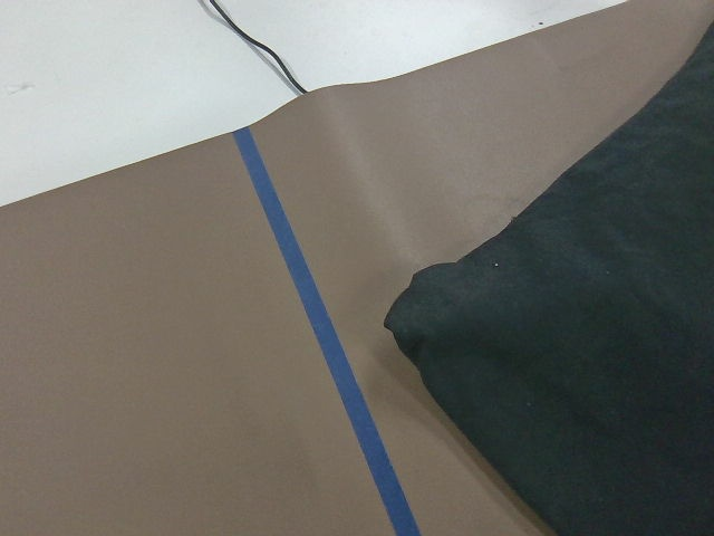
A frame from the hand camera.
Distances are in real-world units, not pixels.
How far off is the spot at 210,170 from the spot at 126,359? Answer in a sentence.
distance from the spot at 126,359 to the spot at 210,170 is roughly 11 centimeters

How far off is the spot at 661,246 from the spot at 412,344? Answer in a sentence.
distance from the spot at 412,344 to the spot at 661,246 is roughly 14 centimeters

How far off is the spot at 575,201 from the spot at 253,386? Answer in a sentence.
distance from the spot at 253,386 to the spot at 575,201 is roughly 19 centimeters

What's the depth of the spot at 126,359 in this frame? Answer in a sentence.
From the lens, the spot at 126,359 is about 26 centimeters away.

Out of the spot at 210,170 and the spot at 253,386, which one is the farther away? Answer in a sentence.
Comparing the spot at 253,386 and the spot at 210,170, the more distant object is the spot at 210,170.

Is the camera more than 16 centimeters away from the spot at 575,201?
Yes

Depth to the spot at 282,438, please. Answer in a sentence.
The spot at 282,438 lies at roughly 24 centimeters from the camera.

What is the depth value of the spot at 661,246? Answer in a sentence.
The distance between the lens and the spot at 661,246 is 26 centimeters.

